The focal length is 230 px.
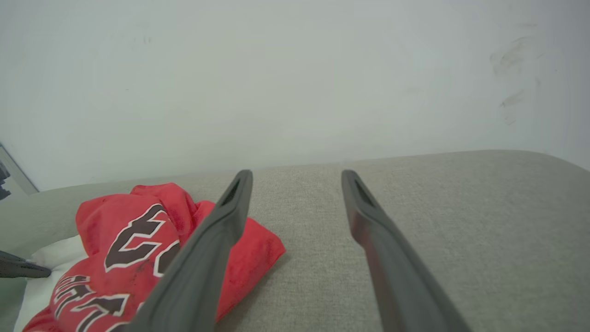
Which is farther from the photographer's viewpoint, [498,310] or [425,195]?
[425,195]

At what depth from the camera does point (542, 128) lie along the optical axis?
474mm

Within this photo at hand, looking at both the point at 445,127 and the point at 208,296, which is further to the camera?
the point at 445,127

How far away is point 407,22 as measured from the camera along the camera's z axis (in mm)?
413

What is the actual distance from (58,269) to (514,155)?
62.0 centimetres

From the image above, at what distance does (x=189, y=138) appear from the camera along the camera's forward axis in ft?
1.884

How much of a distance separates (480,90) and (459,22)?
0.473 ft

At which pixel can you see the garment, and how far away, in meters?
(133,239), 0.169 meters

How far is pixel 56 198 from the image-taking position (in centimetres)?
42.8

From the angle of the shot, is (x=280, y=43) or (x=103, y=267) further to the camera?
(x=280, y=43)

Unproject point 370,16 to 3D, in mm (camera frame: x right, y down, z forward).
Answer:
(145, -278, 415)

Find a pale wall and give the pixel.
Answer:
[295,83]

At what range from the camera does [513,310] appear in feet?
0.472

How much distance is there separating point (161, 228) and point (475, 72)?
0.590 metres

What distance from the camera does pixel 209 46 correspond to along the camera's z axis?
468 millimetres

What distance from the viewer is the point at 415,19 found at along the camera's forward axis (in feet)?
1.343

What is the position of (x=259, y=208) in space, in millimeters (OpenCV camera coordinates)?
(-42, 56, 283)

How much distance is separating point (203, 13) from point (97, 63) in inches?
11.61

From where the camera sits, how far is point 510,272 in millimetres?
168
